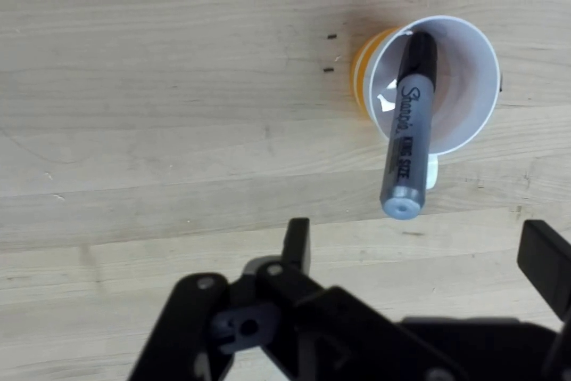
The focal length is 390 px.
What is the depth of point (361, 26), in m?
0.269
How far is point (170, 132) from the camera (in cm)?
27.3
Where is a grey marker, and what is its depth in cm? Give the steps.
Position in the image: (403, 189)
Opposite edges: (392, 124), (431, 127)
Span in the image = √((431 − 392)² + (127 − 124)²) = 39 px
Physical span ≈ 1.9 cm
Depth = focal length × physical span ÷ span in the image = 390 × 1.9 ÷ 39 = 19.0 cm
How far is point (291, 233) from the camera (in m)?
0.140
